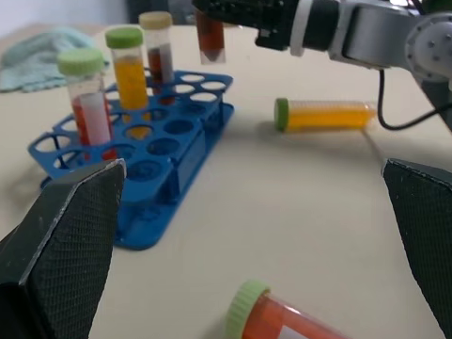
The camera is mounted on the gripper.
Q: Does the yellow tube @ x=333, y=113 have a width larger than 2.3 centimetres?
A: yes
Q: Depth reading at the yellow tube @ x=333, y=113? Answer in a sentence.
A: The yellow tube @ x=333, y=113 appears at a camera distance of 40.5 centimetres.
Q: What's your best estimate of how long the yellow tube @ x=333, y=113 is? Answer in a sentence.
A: The length of the yellow tube @ x=333, y=113 is about 10.8 centimetres.
